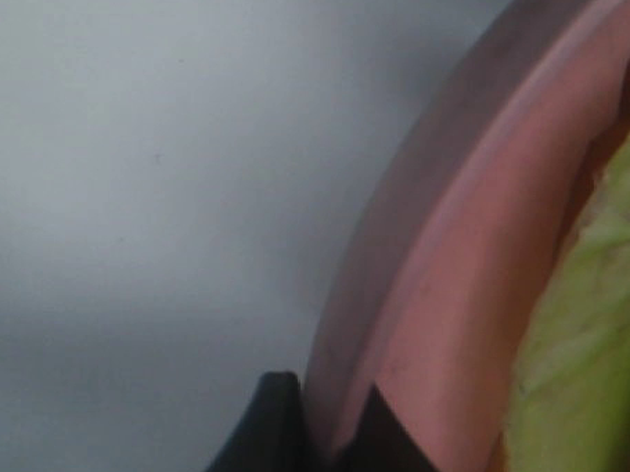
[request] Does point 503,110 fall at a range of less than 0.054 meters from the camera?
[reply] No
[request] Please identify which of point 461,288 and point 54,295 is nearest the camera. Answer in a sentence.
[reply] Pretty sure it's point 461,288.
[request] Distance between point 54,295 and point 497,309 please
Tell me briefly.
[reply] Roughly 0.146 meters.
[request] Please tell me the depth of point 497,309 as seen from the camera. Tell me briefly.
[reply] Maybe 0.113 meters.
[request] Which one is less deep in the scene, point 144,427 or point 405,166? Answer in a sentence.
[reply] That's point 405,166.
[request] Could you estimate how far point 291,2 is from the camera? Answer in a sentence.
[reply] Point 291,2 sits about 0.222 meters away.
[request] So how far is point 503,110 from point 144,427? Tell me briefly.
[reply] About 0.198 meters.
